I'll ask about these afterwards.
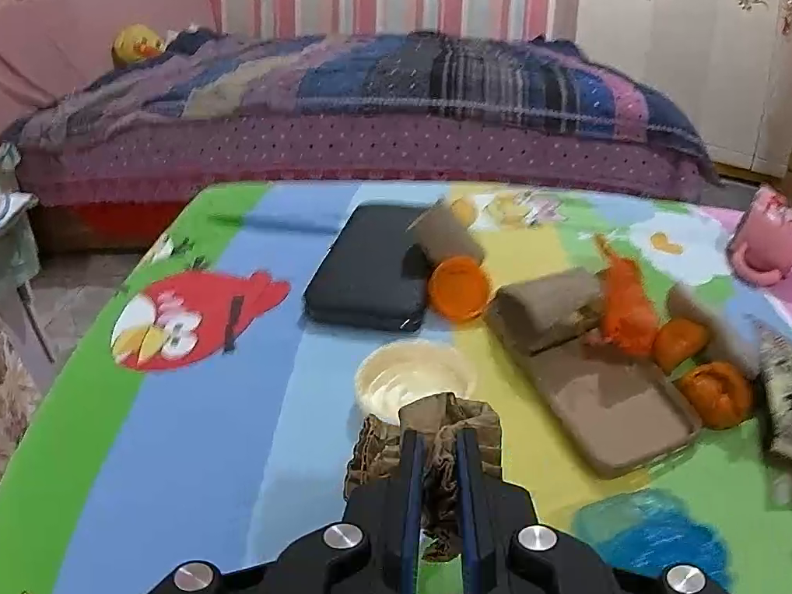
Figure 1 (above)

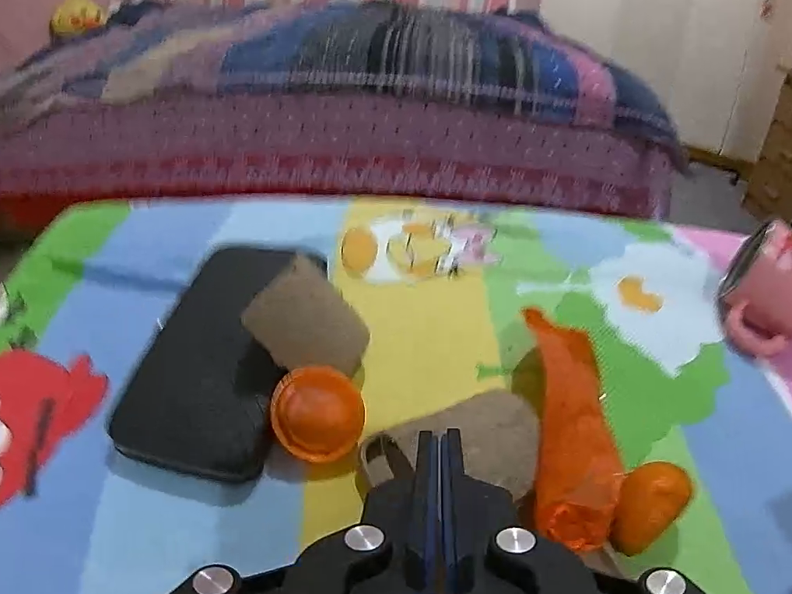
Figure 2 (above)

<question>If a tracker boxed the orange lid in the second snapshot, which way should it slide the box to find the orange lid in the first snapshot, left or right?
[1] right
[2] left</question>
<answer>1</answer>
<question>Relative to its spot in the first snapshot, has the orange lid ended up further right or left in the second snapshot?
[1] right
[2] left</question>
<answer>2</answer>
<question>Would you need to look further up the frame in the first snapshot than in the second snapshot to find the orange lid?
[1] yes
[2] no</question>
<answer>1</answer>
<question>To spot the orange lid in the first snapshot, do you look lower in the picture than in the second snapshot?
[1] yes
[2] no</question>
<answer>2</answer>
